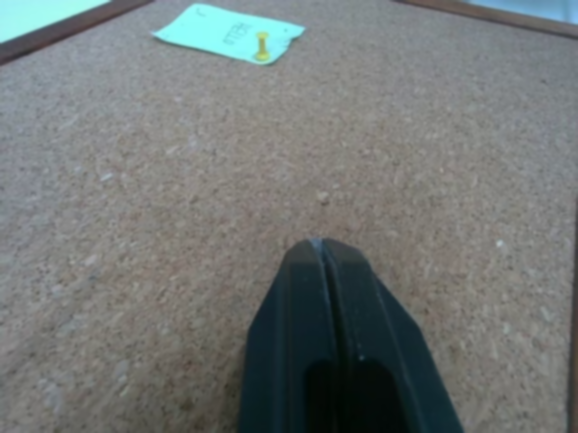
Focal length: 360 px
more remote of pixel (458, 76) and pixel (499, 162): pixel (458, 76)
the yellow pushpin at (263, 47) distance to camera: 18.8 centimetres
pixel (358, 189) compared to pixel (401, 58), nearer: pixel (358, 189)
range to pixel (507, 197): 12.5 centimetres
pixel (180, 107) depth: 15.7 centimetres
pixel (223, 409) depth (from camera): 8.1 centimetres
